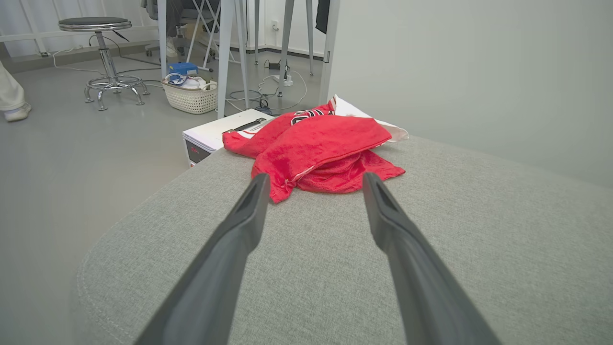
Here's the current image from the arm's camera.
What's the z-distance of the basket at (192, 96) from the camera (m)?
1.3 m
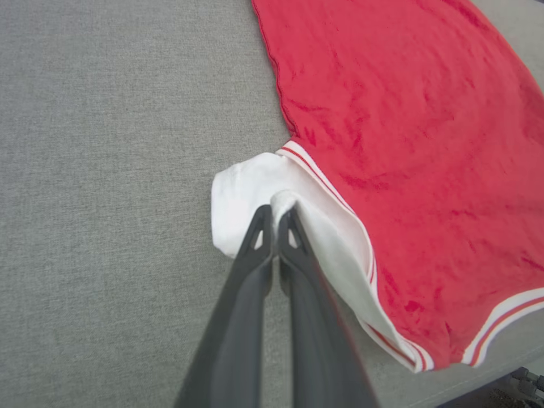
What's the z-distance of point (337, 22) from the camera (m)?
0.3 m
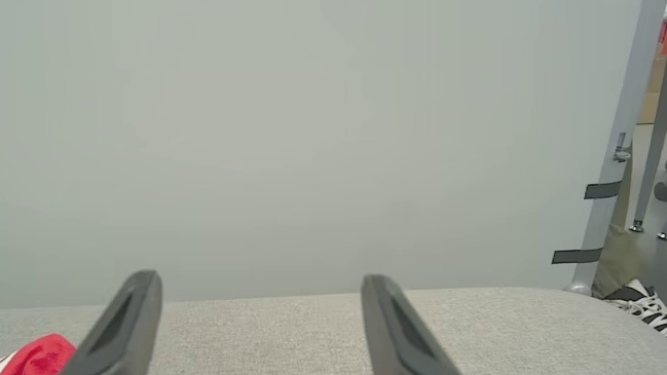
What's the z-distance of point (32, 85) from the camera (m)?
0.6 m
